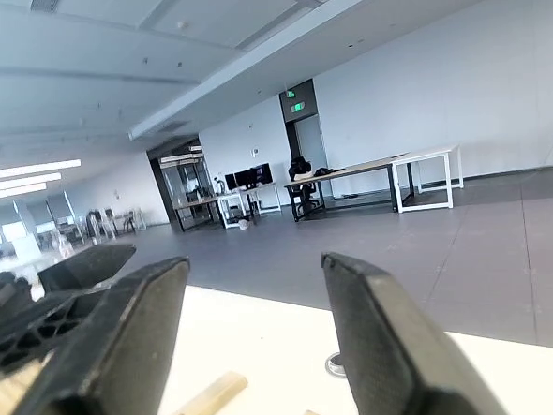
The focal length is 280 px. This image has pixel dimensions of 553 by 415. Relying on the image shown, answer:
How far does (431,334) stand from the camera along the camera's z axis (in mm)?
60

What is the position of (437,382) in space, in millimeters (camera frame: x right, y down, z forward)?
(27, 30, 47)

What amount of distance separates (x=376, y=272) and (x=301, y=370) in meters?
0.342

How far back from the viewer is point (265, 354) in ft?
1.343

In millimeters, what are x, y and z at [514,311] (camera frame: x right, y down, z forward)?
(1009, 443, 1208)

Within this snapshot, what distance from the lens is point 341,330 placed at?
81mm

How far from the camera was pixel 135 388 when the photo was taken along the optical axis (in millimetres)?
62

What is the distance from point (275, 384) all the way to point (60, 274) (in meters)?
0.276

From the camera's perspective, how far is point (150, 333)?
0.223ft

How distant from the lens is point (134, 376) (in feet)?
0.204

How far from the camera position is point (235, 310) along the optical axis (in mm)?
573

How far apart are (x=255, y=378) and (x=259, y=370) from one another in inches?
0.61

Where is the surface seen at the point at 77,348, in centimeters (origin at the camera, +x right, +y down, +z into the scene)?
(-4.3, 3.1, 5.8)

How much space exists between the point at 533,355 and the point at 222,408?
1.156 feet

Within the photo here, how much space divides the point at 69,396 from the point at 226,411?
0.341 metres

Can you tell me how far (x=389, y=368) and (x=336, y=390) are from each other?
317 millimetres

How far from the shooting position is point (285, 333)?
44.9cm

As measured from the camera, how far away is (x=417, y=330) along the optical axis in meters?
0.060
